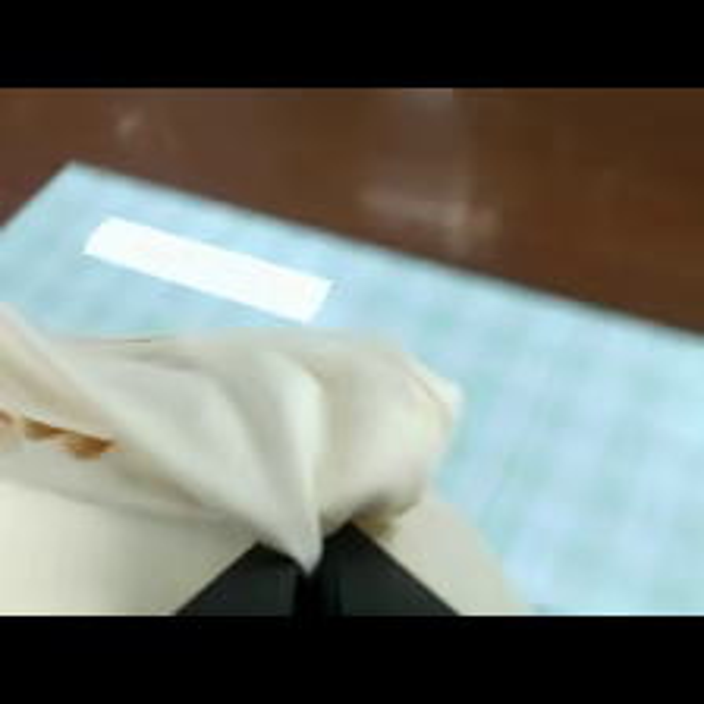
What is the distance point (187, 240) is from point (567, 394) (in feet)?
1.714

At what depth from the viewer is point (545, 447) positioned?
723mm

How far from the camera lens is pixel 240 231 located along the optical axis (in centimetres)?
96.2

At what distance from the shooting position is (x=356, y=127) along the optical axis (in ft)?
3.506

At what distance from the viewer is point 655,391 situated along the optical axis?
0.744 m

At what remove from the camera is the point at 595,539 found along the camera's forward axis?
663 millimetres

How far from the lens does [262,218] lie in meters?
0.969

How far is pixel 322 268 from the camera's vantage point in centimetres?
90.5

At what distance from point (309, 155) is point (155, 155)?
9.18 inches

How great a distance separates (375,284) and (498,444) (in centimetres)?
26.1

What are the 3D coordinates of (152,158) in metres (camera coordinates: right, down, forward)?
(-0.228, -0.348, 1.075)

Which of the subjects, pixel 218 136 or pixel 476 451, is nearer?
pixel 476 451

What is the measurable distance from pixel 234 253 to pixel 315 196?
148mm

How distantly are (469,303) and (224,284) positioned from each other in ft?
0.997

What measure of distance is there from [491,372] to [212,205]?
0.460m

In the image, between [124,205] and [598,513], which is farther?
[124,205]

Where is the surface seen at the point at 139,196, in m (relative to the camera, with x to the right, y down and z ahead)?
(-0.235, -0.278, 1.024)

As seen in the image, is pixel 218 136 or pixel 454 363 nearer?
pixel 454 363

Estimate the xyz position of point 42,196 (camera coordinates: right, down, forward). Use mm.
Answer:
(-382, -284, 1050)

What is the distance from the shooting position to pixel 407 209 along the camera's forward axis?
0.966 meters

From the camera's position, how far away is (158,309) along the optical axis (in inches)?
35.43
